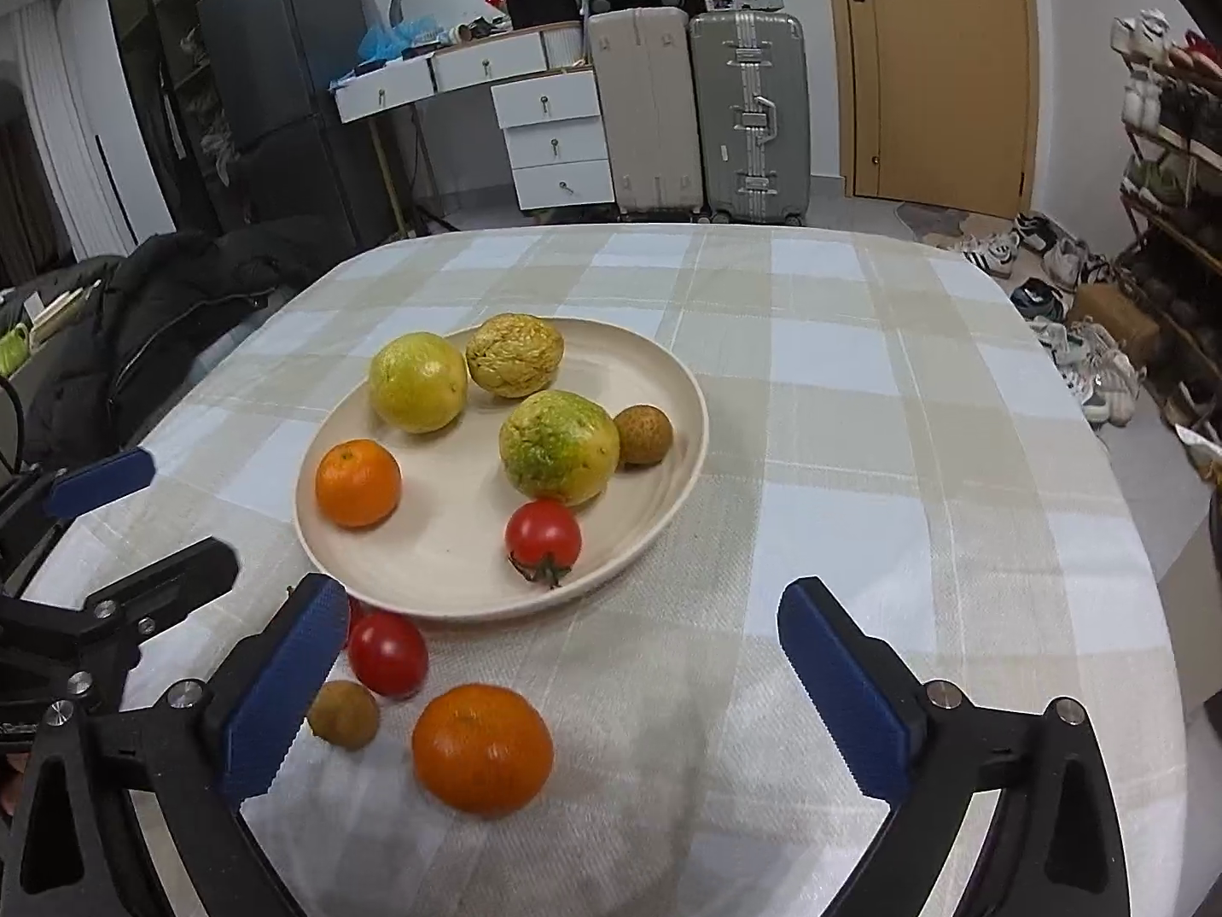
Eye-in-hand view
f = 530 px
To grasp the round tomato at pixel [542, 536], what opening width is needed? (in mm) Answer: 31 mm
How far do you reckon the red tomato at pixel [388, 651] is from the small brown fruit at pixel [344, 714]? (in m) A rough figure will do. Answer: 0.03 m
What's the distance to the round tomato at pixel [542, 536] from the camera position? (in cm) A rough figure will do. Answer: 20 cm
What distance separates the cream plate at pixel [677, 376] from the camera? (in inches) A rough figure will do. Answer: 11 in
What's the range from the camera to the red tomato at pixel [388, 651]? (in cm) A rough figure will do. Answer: 17 cm
